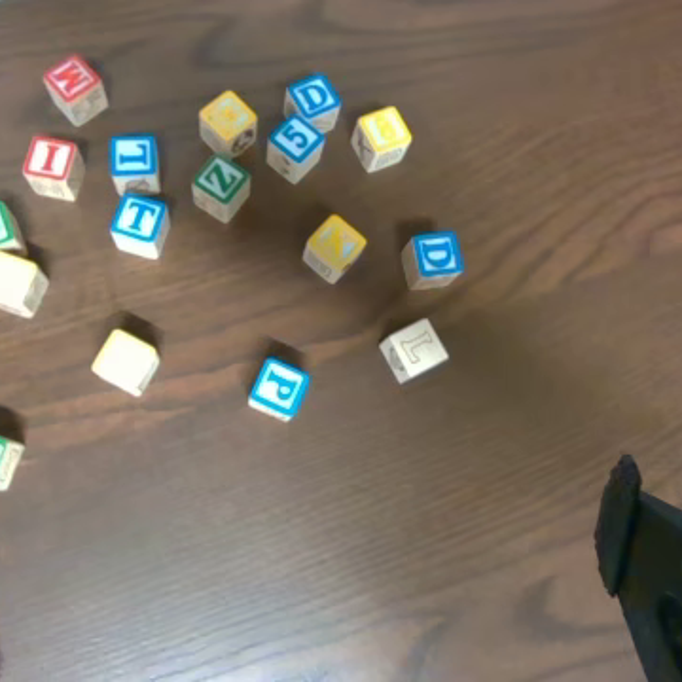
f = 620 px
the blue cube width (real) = 31 mm
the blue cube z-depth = 388 mm
